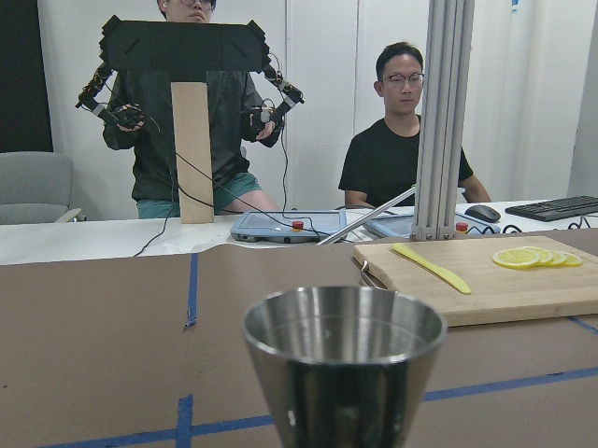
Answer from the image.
Q: How much farther away does the point at (517, 87) sit than the point at (179, 30)?
A: 1.38 metres
Q: Need to know how much deeper the point at (516, 105) is than the point at (206, 148).
A: 1.32 metres
Q: How far back from the lens is the point at (117, 177)?
A: 2.39 metres
Q: Would you say the point at (37, 210) sits under 3 metres away from the camera? Answer yes or no.
A: yes
Q: Estimate how far from the lens the point at (568, 320) is.
A: 0.46 metres
Q: How far apart are the point at (517, 87) and the point at (516, 105) in real space, point to point?
A: 0.10 metres
Q: Tell me how far it is between the point at (37, 210) and the point at (206, 148).
A: 1.29 metres
